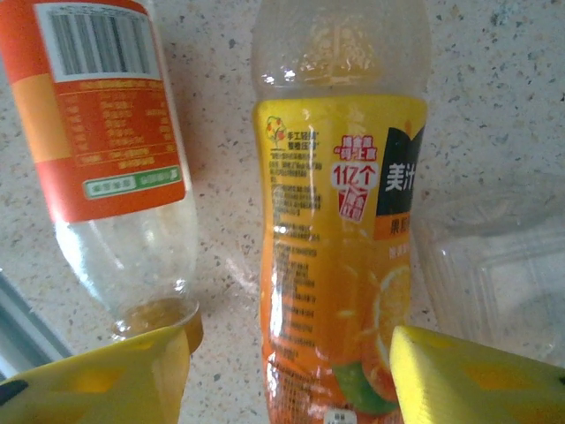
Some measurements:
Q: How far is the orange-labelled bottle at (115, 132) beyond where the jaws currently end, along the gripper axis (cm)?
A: 5.4
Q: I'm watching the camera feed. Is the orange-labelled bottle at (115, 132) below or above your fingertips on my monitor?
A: above
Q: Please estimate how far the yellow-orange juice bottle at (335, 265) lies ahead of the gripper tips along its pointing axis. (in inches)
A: 0.9
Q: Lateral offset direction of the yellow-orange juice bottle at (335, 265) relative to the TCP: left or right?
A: right
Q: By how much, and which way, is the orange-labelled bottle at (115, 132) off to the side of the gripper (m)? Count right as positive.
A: -0.062
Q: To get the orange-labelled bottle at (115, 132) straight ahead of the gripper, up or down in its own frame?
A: up
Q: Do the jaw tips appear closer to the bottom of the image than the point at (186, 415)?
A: no
